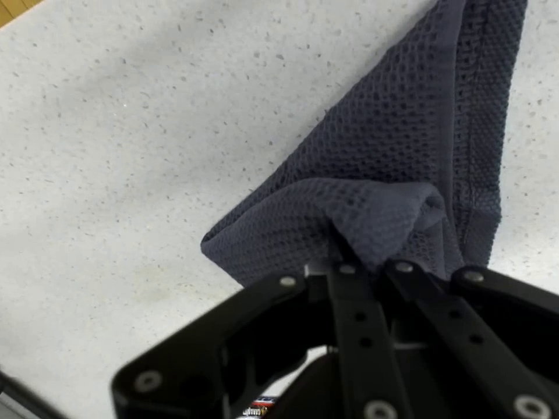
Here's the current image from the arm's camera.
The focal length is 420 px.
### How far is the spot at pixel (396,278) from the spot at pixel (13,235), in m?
It's about 0.331 m.

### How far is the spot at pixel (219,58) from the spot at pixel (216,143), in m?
It's about 0.052 m.

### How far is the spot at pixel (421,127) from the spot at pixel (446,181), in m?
It's about 0.036 m.

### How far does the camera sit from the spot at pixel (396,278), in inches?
The camera is 4.7 in from the spot at pixel (396,278).

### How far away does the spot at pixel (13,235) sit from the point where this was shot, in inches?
The camera is 13.4 in from the spot at pixel (13,235).

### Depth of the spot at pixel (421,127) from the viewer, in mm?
203 mm or so.

